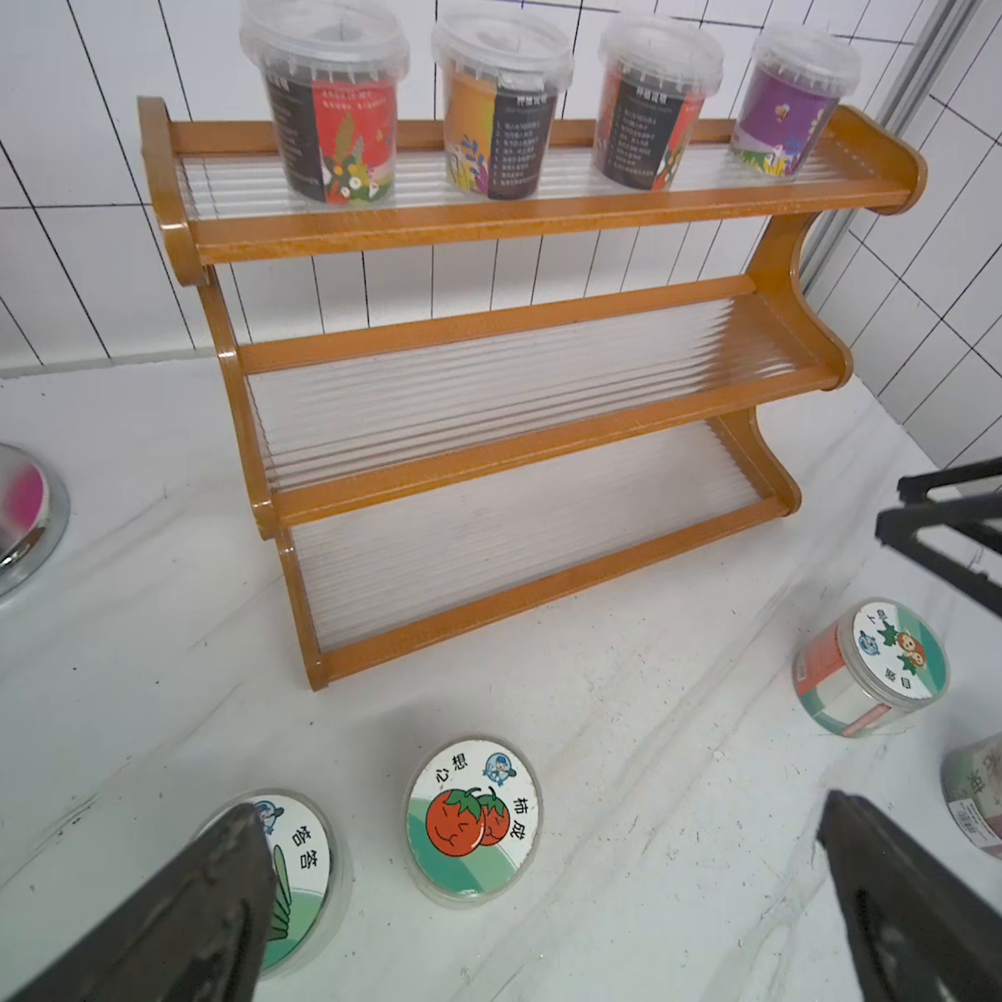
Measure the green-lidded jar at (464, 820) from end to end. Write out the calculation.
Real size: about 7.5 cm
Edges: (407, 825), (541, 814)
Size in pixels = sqrt((541 - 407)^2 + (825 - 814)^2) = 134 px
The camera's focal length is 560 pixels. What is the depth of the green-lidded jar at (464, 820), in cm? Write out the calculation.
Distance from the camera = focal length * real size / size in pixels = 560 * 7.5 / 134 = 31.3 cm
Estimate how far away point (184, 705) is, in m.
0.394
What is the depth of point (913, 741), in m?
0.487
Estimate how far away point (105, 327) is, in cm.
52.2
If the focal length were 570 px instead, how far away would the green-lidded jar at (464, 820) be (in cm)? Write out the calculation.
Distance from the camera = focal length * real size / size in pixels = 570 * 7.5 / 134 = 31.9 cm
